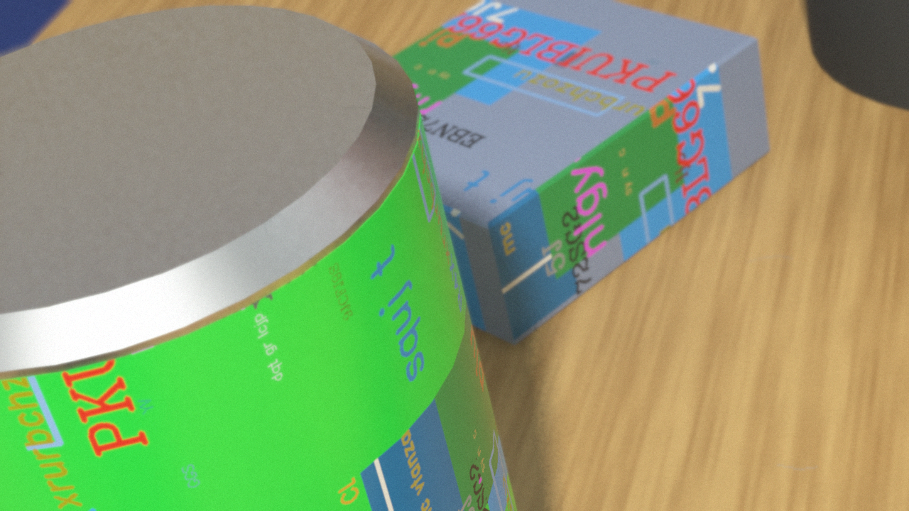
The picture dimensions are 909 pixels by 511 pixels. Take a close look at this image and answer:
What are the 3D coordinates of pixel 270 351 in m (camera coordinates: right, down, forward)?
(-0.019, 0.010, 0.167)

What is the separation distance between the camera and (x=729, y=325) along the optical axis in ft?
1.037

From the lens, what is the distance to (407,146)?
0.593 feet

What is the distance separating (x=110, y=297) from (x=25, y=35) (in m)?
2.195

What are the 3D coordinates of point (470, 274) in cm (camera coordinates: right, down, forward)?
(0.3, 0.4, 32.1)

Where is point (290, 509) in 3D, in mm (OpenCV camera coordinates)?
(-18, 27, 177)

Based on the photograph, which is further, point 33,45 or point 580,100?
point 580,100

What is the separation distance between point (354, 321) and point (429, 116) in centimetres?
17.7

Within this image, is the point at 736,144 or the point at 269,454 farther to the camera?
the point at 736,144

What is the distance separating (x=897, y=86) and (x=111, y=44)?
0.210 meters

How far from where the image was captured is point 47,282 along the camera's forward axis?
0.541 ft

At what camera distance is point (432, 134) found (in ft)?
1.115

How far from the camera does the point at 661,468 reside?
28.7 centimetres

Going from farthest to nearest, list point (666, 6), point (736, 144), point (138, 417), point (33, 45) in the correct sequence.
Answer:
1. point (666, 6)
2. point (736, 144)
3. point (33, 45)
4. point (138, 417)

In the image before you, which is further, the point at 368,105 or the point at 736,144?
the point at 736,144

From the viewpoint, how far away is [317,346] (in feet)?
0.559

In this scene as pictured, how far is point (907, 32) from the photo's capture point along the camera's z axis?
354mm

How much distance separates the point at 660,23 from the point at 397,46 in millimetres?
103

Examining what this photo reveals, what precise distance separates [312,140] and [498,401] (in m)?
0.141

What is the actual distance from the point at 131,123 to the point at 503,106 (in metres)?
0.161

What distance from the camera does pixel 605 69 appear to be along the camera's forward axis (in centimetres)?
34.8

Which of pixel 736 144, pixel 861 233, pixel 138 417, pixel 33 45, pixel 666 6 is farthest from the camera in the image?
pixel 666 6

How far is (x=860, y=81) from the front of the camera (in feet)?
1.223
